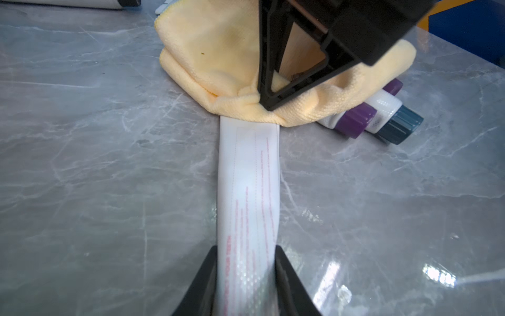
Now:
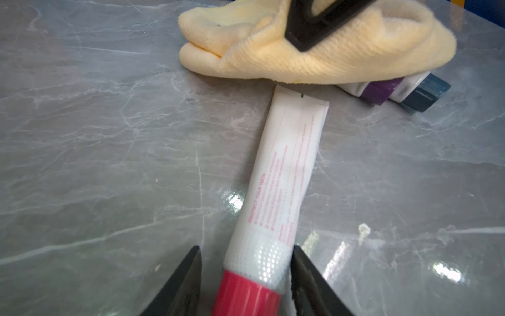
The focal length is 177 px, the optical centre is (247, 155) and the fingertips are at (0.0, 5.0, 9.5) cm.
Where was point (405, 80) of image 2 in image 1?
[377, 113]
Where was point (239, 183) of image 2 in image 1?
[195, 248]
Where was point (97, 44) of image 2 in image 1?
[35, 77]
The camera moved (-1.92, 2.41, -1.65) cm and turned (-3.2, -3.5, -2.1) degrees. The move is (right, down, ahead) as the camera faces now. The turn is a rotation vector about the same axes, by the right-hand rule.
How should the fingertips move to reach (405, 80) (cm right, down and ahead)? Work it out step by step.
Match in image 1: (377, 113)
Lens distortion: small, but non-square pixels can throw off triangulation
Depth ≈ 15.7 cm
Right of the camera ≈ 14.1 cm
Down from the camera ≈ -6.2 cm
Offset = (right, down, depth) - fingertips = (14.1, -6.2, 15.7) - (0.0, 5.0, 9.5) = (14.1, -11.2, 6.2) cm
Between the fingers? no
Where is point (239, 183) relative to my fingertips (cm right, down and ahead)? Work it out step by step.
Match in image 1: (195, 248)
Lens distortion: small
Without the rotation = (195, 248) rotated by (3.2, 3.5, 2.1) degrees = (205, 233)
Shift in y = 233 - 183 = 50 px
Pixels from centre = 233 - 155 = 78 px
Depth = (focal length * move down - pixels from centre * move ahead) / shift = (177 * 2.41 - 78 * (-1.65)) / 50 = (426.57 - (-128.7)) / 50 = 555.27 / 50 = 11.1 cm
Right of the camera = (x - centre x) * depth / focal length = (239 - 247) * 11.1 / 177 = -0.5 cm
Down from the camera = (y - centre y) * depth / focal length = (183 - 155) * 11.1 / 177 = 1.8 cm
Offset = (right, down, depth) - fingertips = (-0.5, 1.8, 11.1) - (0.0, 5.0, 9.5) = (-0.5, -3.2, 1.6) cm
Between the fingers? no
